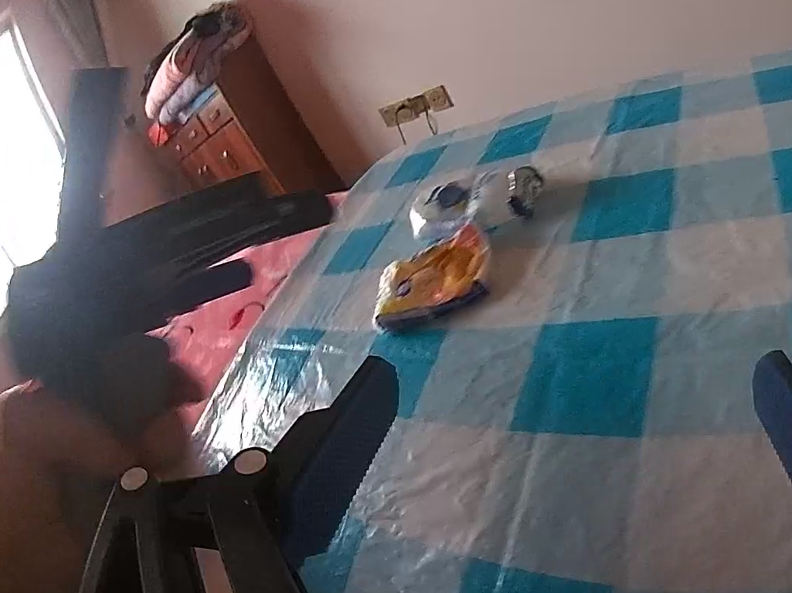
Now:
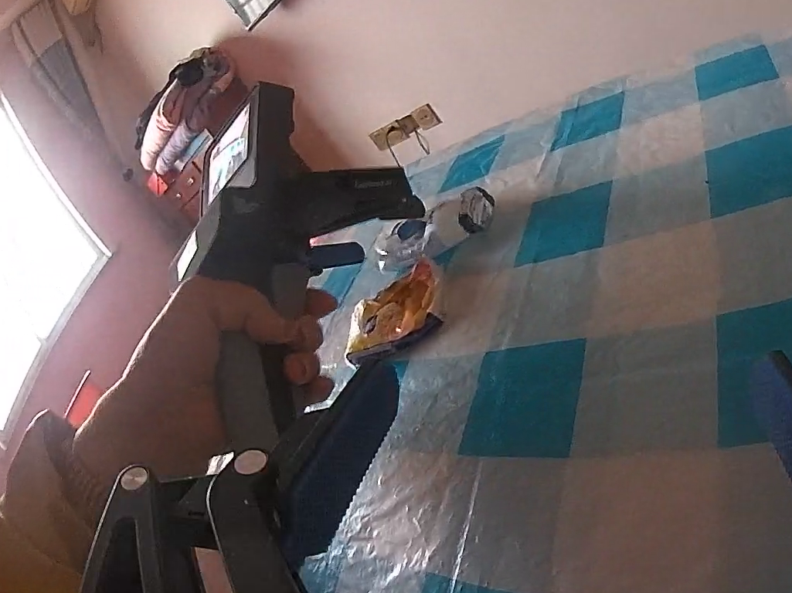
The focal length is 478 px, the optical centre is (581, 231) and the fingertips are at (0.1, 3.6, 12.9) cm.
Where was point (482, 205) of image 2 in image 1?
[530, 179]
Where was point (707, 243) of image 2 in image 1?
[778, 235]
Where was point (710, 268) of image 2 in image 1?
[783, 258]
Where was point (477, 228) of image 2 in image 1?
[525, 202]
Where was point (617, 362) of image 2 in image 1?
[691, 342]
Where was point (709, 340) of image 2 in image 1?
[785, 326]
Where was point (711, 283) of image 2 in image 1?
[785, 272]
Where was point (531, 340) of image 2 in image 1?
[595, 315]
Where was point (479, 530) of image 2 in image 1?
[536, 512]
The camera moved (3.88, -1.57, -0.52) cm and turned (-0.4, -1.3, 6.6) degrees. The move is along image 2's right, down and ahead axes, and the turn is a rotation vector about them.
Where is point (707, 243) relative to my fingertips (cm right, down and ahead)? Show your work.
Match in image 1: (778, 235)
Lens distortion: too large to triangulate
Depth by eye ≈ 21.1 cm
Right of the camera ≈ 5.7 cm
Down from the camera ≈ 0.6 cm
Offset = (right, down, depth) - fingertips = (5.7, 0.6, 21.1) - (0.1, 3.6, 12.9) = (5.6, -3.0, 8.2) cm
Between the fingers? no
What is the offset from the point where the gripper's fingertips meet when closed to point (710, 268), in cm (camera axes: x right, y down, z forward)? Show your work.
Match in image 1: (783, 258)
Lens distortion: too large to triangulate
Depth by eye ≈ 20.0 cm
Right of the camera ≈ 5.6 cm
Down from the camera ≈ 1.6 cm
Offset = (right, down, depth) - fingertips = (5.6, 1.6, 20.0) - (0.1, 3.6, 12.9) = (5.5, -2.0, 7.1) cm
Between the fingers? no
